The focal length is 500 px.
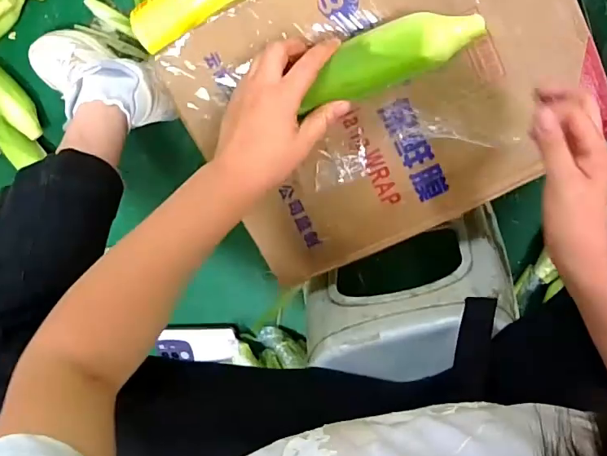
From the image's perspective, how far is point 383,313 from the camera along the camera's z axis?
1.692ft

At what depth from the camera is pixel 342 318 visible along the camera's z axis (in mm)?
539

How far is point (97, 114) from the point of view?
592 millimetres

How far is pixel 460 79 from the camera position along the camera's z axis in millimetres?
463

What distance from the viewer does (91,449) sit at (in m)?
0.279

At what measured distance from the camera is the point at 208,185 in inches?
16.55

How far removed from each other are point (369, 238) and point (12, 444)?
0.412 m

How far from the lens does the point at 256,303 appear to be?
830 millimetres

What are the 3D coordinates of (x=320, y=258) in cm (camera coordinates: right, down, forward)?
(1.9, 3.4, 56.4)

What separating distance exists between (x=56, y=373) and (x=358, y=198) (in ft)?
1.143

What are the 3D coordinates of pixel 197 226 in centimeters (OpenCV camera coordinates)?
(-8.7, -0.1, 40.8)

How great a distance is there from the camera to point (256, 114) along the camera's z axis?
430mm

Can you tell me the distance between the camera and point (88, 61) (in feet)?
1.995

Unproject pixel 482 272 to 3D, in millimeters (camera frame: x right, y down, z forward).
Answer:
(200, 53, 535)
